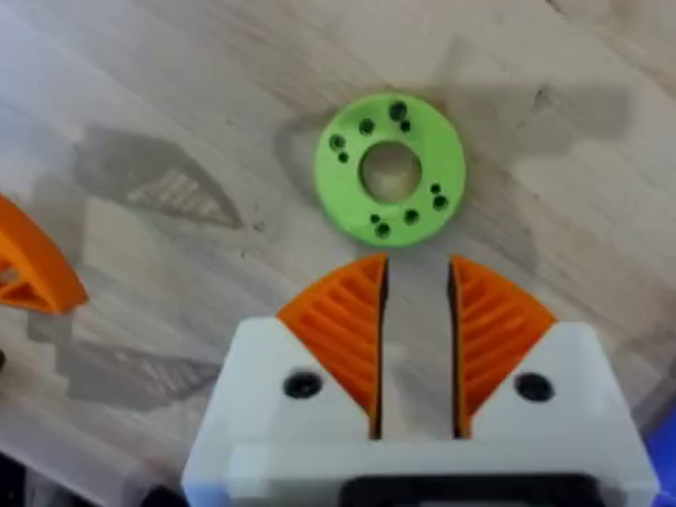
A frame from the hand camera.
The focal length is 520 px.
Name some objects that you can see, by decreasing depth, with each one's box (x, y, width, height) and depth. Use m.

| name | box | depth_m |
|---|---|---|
| green ring | [314, 93, 152, 153] | 0.299 |
| orange plastic part | [277, 254, 110, 184] | 0.136 |
| orange plastic part | [449, 256, 107, 182] | 0.134 |

